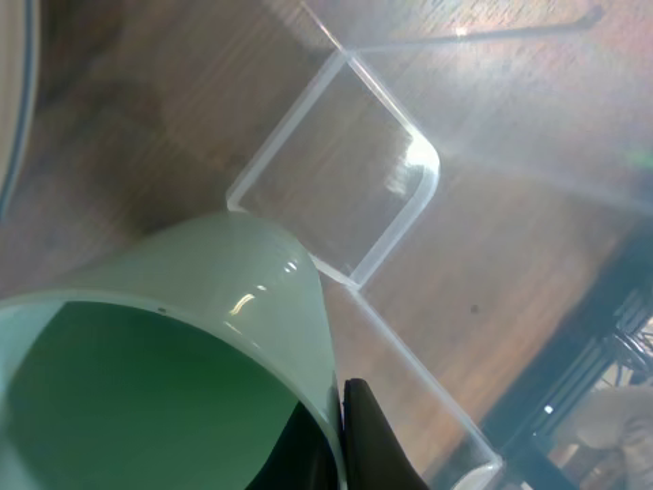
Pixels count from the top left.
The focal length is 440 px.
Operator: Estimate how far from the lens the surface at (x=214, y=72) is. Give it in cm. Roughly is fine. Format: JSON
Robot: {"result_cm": 14}
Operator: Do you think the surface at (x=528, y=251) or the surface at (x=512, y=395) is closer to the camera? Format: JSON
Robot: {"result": "surface at (x=528, y=251)"}
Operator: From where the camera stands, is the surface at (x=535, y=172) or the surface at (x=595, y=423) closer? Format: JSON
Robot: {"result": "surface at (x=535, y=172)"}
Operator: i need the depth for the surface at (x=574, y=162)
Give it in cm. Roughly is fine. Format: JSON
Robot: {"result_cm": 25}
